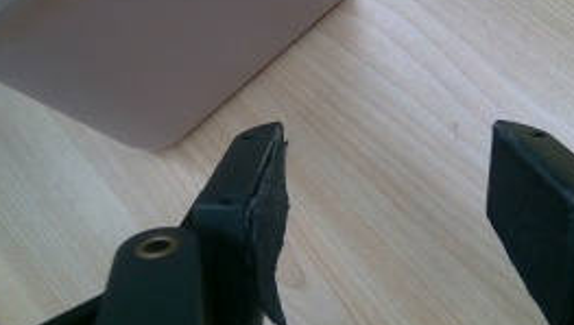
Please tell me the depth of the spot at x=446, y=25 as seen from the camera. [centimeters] The range from the camera to the spot at x=446, y=25 is 23.4 cm.
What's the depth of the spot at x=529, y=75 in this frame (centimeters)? In camera coordinates, the spot at x=529, y=75 has a depth of 21.9 cm.
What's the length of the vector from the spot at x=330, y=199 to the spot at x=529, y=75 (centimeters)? The direct distance between the spot at x=330, y=199 and the spot at x=529, y=75 works out to 11.6 cm.
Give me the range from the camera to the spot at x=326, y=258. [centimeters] From where the picture was taken, the spot at x=326, y=258 is about 21.9 cm away.
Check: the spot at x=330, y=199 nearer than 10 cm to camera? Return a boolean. false
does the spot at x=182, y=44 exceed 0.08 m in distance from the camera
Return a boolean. true
